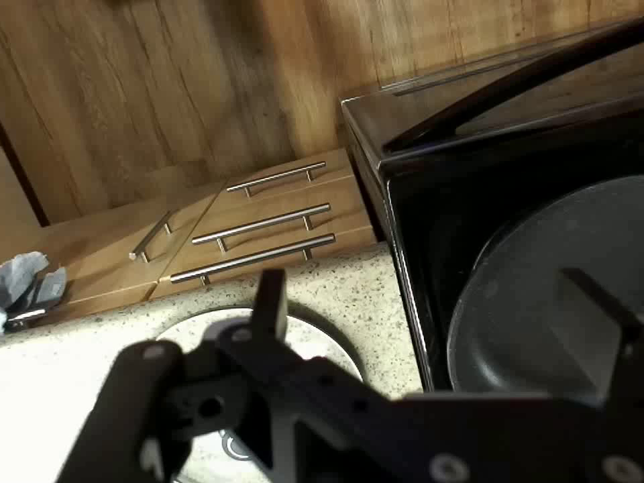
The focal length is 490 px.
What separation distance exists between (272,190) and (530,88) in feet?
1.905

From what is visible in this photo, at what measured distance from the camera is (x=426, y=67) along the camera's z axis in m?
1.196

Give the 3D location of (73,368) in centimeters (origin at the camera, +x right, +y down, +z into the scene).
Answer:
(-26.7, 13.7, 53.3)

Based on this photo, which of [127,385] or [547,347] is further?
[547,347]

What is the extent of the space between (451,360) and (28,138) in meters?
1.244

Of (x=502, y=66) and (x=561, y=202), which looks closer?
(x=561, y=202)

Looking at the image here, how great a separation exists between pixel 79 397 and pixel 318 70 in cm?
91.8

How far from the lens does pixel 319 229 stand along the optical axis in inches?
26.03

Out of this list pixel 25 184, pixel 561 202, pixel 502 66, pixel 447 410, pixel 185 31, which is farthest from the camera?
pixel 25 184

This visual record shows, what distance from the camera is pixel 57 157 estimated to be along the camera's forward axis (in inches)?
50.22

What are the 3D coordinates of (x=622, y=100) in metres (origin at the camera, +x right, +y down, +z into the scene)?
(0.258, -0.121, 0.418)

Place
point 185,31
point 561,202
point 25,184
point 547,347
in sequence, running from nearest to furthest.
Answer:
point 561,202 → point 547,347 → point 185,31 → point 25,184

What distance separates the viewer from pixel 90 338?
1.712 feet

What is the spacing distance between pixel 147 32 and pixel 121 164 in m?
0.332

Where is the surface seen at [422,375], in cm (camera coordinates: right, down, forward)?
(10.0, 13.3, 48.7)

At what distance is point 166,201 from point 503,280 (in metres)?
0.887

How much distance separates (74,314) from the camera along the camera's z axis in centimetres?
63.5

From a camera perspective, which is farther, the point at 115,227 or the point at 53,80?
the point at 53,80

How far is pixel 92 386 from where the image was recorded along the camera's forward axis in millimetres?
542

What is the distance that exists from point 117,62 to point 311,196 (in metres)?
0.696

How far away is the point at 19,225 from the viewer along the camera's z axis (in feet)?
3.899

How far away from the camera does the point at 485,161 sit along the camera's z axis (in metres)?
0.409

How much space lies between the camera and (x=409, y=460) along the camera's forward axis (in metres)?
0.072
